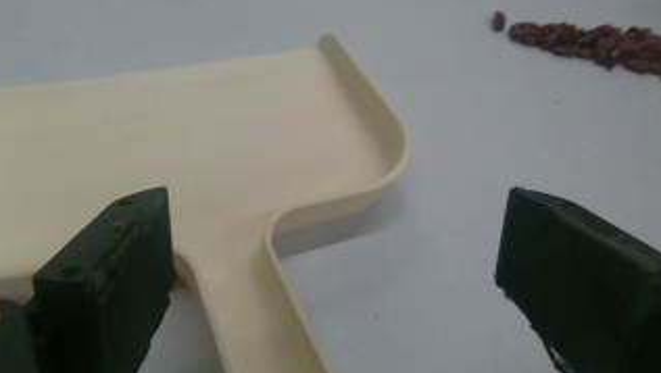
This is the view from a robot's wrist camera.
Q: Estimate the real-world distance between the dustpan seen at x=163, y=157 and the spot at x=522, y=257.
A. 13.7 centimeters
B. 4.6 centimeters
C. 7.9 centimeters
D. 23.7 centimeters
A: A
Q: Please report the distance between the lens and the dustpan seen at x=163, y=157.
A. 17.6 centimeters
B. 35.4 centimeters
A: A
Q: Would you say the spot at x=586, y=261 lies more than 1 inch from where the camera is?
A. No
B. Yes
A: B
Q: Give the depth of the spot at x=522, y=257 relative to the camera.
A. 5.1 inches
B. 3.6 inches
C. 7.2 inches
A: B
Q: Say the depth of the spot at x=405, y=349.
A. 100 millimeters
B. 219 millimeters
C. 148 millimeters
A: C
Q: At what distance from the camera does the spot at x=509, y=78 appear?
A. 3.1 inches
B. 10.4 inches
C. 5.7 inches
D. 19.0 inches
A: B
